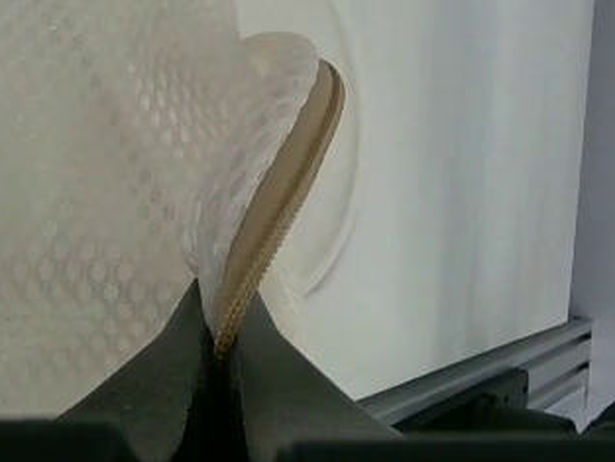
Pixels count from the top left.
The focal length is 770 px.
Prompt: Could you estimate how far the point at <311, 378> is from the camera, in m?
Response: It's roughly 0.096 m from the lens.

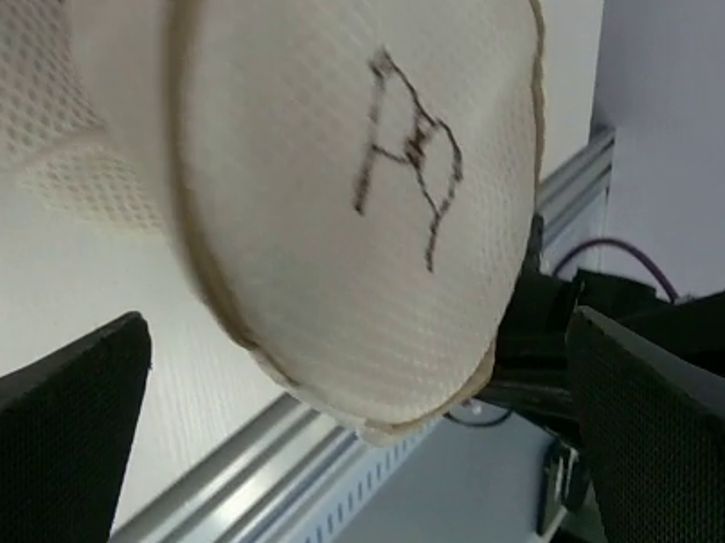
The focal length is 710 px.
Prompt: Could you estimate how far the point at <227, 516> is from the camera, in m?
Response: It's roughly 0.380 m from the lens.

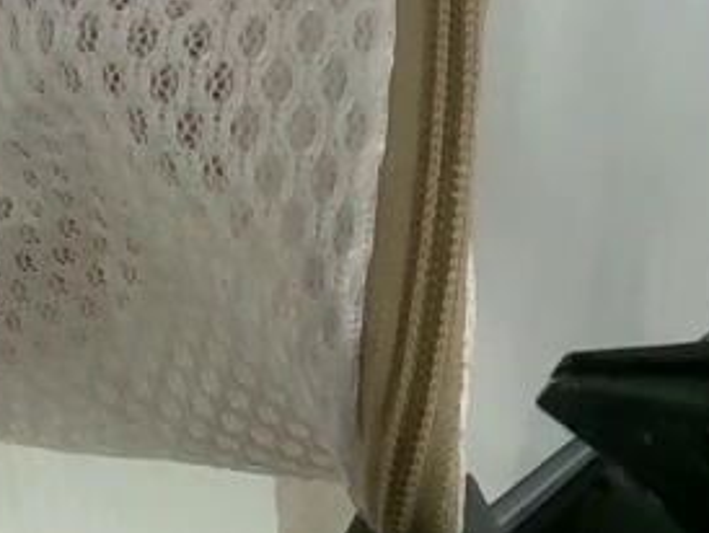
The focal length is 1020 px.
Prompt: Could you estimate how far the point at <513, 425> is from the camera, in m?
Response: It's roughly 0.464 m from the lens.

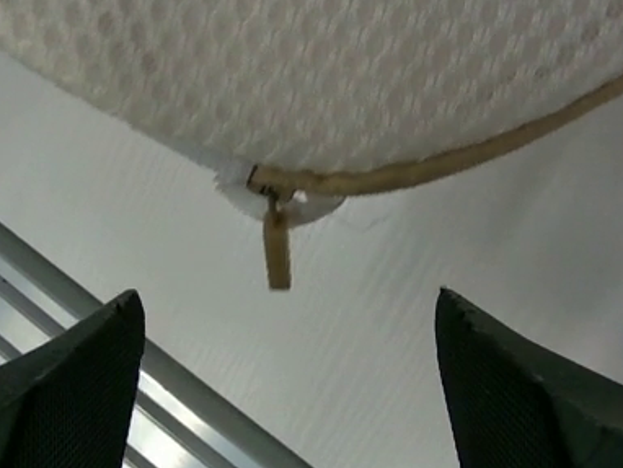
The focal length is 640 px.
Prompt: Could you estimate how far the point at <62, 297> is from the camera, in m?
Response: It's roughly 0.287 m from the lens.

